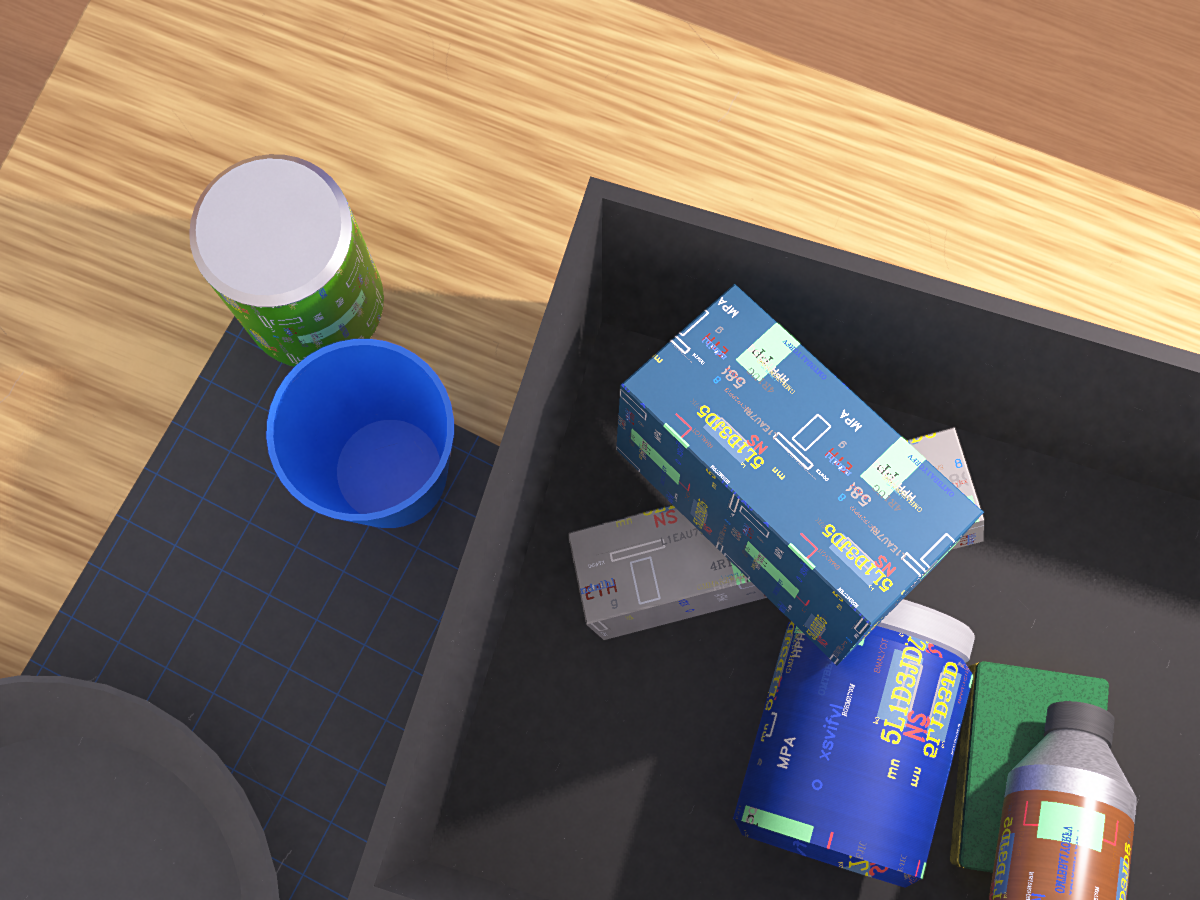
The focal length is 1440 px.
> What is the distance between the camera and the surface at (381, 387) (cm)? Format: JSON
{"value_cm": 70}
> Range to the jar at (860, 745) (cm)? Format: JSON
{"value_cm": 62}
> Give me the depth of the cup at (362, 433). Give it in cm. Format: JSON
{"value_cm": 74}
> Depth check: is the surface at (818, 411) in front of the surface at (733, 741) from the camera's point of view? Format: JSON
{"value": true}
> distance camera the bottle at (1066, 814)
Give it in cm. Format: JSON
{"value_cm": 62}
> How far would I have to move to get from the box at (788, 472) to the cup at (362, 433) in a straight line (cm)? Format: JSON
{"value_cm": 26}
